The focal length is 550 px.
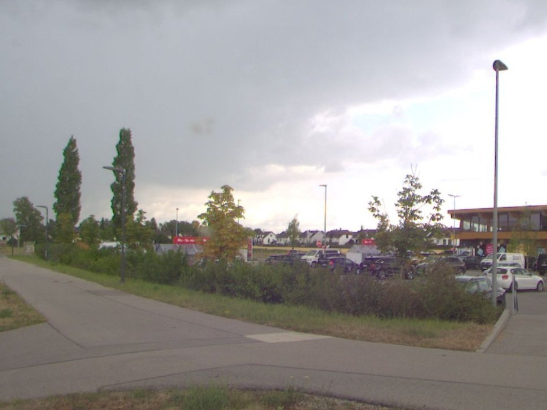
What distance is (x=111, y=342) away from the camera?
795 cm

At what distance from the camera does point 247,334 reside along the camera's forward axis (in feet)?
29.2

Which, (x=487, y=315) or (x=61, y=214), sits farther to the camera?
(x=61, y=214)

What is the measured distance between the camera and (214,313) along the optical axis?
11.8 metres

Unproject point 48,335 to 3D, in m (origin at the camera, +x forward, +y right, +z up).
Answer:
(8.69, -3.37, -1.91)

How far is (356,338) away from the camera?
864 cm

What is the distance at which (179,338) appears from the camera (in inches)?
331

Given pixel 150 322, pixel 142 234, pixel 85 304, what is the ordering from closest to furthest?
1. pixel 150 322
2. pixel 85 304
3. pixel 142 234

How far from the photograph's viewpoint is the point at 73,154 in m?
79.4

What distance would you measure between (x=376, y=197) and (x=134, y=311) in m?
7.21

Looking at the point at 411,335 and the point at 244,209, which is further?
the point at 244,209

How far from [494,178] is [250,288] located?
27.4 ft

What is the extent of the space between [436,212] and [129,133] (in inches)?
2809

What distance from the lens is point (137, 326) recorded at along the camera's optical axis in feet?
31.8

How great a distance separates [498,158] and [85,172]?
230ft

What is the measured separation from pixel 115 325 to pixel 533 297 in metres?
24.8

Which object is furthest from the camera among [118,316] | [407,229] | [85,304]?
[407,229]

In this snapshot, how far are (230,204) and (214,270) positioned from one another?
572 cm

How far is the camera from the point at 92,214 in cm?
5297

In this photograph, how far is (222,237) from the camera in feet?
85.3

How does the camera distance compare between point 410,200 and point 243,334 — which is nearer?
point 243,334

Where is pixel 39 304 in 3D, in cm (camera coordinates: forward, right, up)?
(1288, -516, -216)

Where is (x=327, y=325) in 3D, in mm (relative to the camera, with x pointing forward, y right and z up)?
(9636, 968, -2046)
